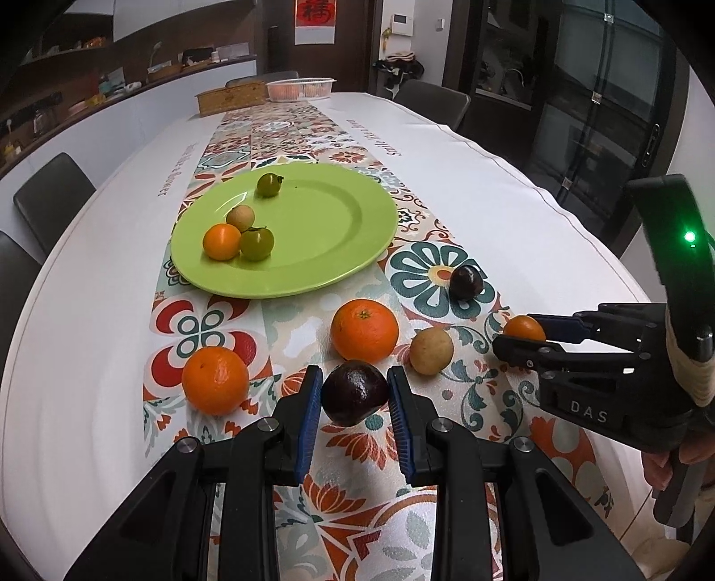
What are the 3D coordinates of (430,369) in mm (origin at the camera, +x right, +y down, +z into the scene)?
(45, 39, 155)

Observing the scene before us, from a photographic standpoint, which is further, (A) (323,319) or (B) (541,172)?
(B) (541,172)

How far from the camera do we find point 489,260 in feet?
0.795

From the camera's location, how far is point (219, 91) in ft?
2.194

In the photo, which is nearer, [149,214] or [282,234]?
[282,234]

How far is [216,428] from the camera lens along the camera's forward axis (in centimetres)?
13.6

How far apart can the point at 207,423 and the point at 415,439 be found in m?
0.129

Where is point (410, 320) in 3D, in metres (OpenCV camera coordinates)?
(0.040, 0.012, 0.193)

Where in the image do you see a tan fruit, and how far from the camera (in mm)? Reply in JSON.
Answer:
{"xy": [431, 351], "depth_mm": 153}

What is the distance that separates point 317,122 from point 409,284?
530 mm

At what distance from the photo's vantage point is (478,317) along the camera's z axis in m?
0.198

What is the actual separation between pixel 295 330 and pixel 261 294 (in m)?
0.033

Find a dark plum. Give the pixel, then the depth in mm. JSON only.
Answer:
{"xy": [354, 392], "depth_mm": 104}

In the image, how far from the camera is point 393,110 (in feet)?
2.263

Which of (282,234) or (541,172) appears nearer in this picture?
(282,234)

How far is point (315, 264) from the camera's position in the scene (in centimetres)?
20.5

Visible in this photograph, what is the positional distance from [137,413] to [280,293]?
0.442 feet

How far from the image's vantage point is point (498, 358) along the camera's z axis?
17.5cm

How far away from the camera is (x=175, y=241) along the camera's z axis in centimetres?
21.0

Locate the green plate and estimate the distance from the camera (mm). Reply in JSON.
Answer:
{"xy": [340, 242], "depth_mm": 235}
